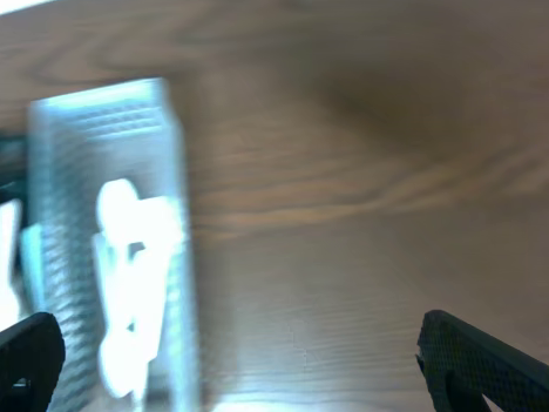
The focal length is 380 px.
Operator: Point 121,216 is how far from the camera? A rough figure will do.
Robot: Somewhere near 408 millimeters.
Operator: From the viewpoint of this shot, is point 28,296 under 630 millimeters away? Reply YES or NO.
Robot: YES
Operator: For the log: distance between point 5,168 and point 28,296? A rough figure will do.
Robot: Best guess: 142 millimeters.
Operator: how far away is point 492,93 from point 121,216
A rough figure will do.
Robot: Straight line: 405 millimeters.
